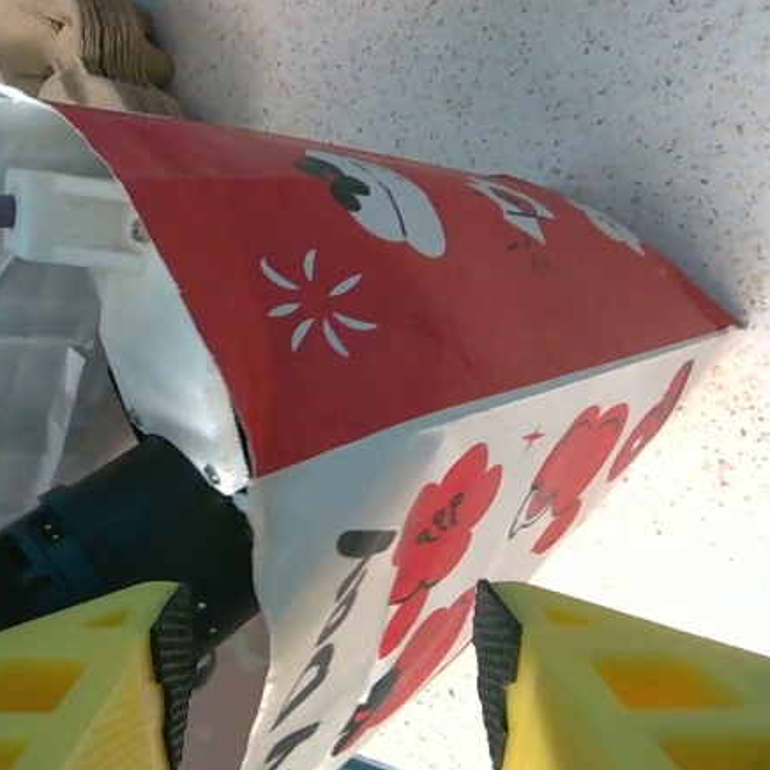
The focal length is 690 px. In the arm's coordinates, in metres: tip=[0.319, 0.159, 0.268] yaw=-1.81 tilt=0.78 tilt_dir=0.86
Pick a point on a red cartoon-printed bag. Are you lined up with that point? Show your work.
Red cartoon-printed bag: at (415, 359)
Where the gripper would land, going straight down: (745, 377)
Gap right in the picture ≈ -0.012 m
Gap up in the picture ≈ 0.030 m
Picture right, in the arm's axes = (cos(yaw), sin(yaw)) = (cos(-1.81), sin(-1.81)) = (-0.237, -0.972)
Picture up, in the arm's axes = (-sin(yaw), cos(yaw)) = (0.972, -0.237)
Move = gap right × picture right + gap up × picture up = -0.012 × (-0.237, -0.972) + 0.030 × (0.972, -0.237) = (0.032, 0.005) m
Target = tip + move = (0.319, 0.159) + (0.032, 0.005) = (0.351, 0.164) m
Distance to move = √(0.032² + 0.005²) = 0.032 m
Lined up (within 0.02 m)? 0.032 ≥ 0.02, so no
